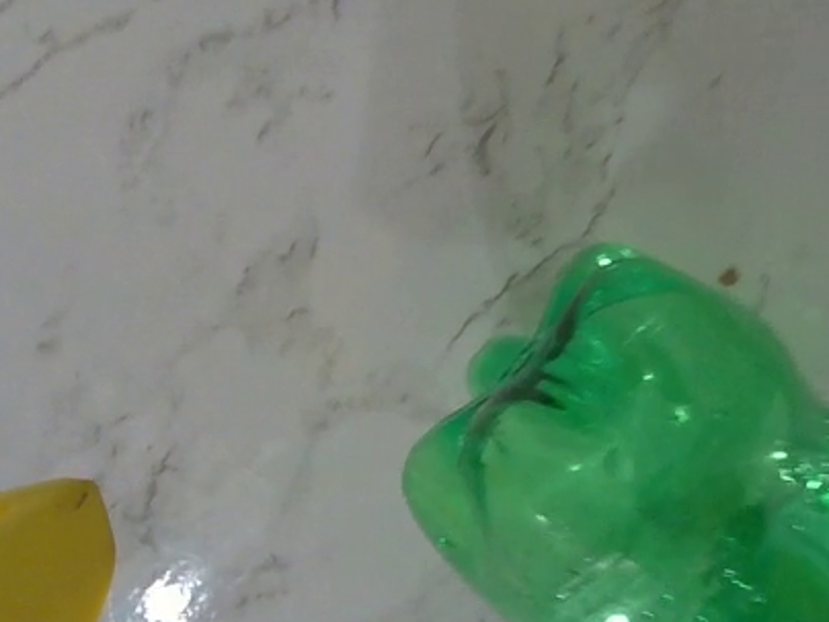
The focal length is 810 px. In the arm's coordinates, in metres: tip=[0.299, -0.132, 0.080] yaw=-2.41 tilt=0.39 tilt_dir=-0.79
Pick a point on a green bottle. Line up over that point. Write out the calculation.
Green bottle: at (667, 520)
Where the gripper would land: (509, 487)
Offset right in the image ≈ 0.021 m
Offset up in the image ≈ -0.005 m
Image right, in the arm's axes = (cos(yaw), sin(yaw)) = (cos(-2.41), sin(-2.41)) = (-0.744, -0.668)
Image up, in the arm's axes = (-sin(yaw), cos(yaw)) = (0.668, -0.744)
Move = offset right × image right + offset up × image up = 0.021 × (-0.744, -0.668) + (-0.005) × (0.668, -0.744) = (-0.019, -0.010) m
Target = tip + move = (0.299, -0.132) + (-0.019, -0.010) = (0.280, -0.142) m
Distance to move = √((-0.019)² + (-0.010)²) = 0.021 m
Lined up before moving (within 0.02 m)? 0.021 ≥ 0.02, so no
